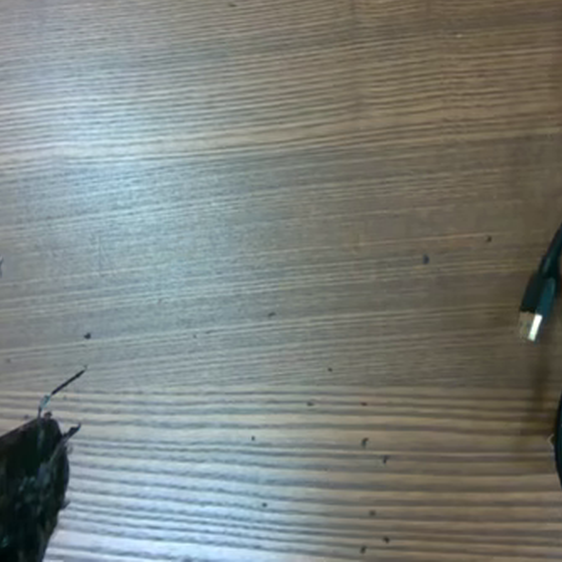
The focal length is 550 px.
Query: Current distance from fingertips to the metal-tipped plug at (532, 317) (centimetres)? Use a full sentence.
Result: Distance from the claw tips to the metal-tipped plug at (532, 317) is estimated at 19 cm.
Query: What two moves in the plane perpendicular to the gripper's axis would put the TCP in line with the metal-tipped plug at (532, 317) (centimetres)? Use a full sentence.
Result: To center the metal-tipped plug at (532, 317) on the tool axis, the gripper moves 10 cm right and 7 cm down.
